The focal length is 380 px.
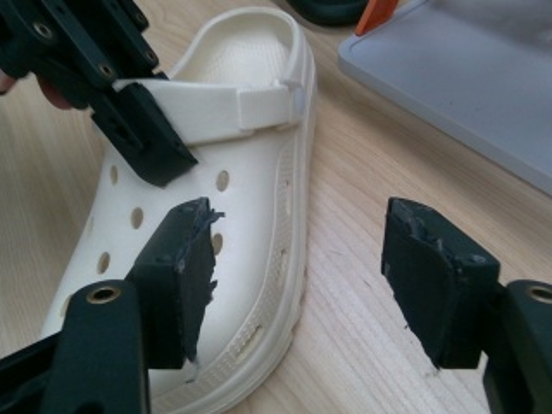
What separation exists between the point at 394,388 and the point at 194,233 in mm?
146

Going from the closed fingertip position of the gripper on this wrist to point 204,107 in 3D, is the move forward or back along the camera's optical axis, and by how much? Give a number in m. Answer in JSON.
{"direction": "forward", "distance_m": 0.048}

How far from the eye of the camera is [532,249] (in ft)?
0.68

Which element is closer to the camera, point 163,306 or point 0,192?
point 163,306

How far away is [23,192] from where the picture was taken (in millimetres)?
282

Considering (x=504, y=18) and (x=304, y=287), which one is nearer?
(x=304, y=287)

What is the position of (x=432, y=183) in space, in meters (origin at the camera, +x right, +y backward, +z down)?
(0.100, -0.241, -0.015)

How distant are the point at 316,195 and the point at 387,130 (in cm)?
7.7

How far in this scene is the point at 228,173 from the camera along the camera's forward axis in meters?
0.17

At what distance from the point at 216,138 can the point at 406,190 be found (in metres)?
0.13

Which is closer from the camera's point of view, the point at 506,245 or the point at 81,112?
the point at 506,245

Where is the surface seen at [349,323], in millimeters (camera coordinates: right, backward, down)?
(38, -197, 61)

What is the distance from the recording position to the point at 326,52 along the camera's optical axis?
0.34m

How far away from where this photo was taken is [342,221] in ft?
0.77

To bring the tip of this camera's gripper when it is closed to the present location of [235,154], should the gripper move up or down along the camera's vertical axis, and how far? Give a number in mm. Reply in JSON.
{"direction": "up", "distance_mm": 31}

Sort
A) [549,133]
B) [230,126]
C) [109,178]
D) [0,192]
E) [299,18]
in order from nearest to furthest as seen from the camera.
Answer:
[230,126] → [109,178] → [549,133] → [0,192] → [299,18]

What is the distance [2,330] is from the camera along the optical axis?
218 millimetres

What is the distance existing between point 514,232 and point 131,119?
0.21 metres

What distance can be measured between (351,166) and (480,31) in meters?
0.18

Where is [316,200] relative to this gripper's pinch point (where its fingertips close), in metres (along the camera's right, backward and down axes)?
(0.020, -0.132, -0.010)

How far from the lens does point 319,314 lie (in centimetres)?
20.2

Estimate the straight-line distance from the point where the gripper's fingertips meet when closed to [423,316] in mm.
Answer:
43

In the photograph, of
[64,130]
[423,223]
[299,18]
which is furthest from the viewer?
[299,18]

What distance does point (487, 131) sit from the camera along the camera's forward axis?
24.9cm

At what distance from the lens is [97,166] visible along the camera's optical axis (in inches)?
11.34

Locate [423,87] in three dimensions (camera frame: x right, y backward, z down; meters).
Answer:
(0.110, -0.282, -0.090)

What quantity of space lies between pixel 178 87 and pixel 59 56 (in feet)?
0.14
